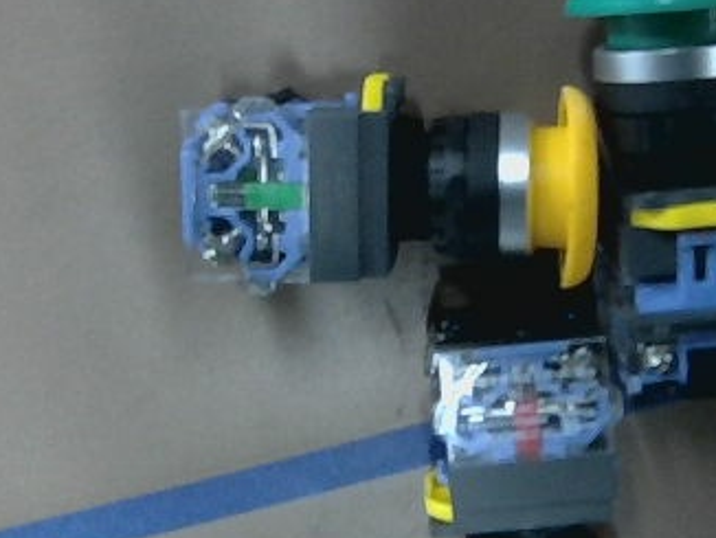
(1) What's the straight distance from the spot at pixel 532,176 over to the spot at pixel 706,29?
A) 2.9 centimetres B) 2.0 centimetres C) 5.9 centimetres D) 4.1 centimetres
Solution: D
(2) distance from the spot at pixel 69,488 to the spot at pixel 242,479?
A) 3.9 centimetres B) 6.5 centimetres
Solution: A
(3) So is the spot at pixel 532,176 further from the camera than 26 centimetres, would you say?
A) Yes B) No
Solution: B
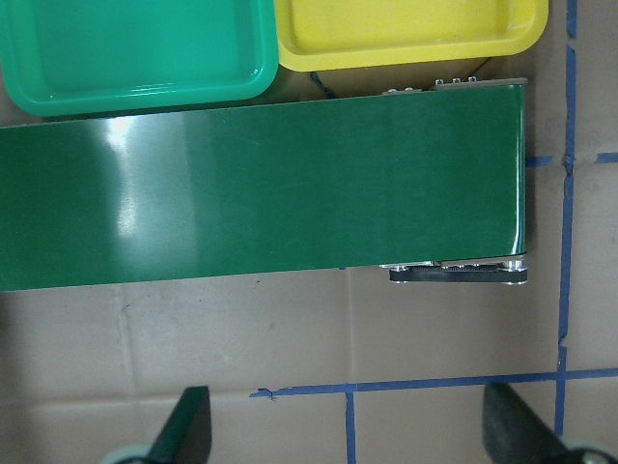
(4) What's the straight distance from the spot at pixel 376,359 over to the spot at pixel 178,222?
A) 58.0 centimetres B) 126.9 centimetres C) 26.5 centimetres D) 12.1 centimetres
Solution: C
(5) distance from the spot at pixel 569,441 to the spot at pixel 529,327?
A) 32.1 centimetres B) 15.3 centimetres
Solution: B
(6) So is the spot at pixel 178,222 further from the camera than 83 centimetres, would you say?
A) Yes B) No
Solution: B
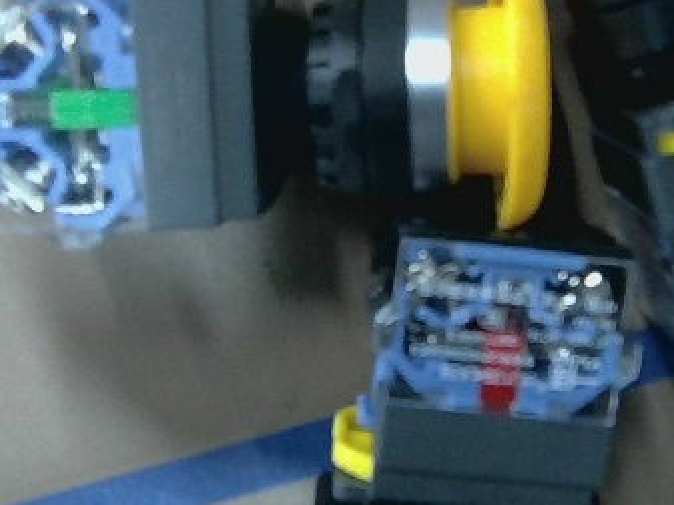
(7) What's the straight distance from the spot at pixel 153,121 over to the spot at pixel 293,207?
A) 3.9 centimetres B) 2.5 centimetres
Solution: A
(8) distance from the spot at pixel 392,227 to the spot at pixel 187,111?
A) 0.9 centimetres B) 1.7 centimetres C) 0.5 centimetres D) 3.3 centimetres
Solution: D
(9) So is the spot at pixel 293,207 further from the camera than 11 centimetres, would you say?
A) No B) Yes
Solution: B
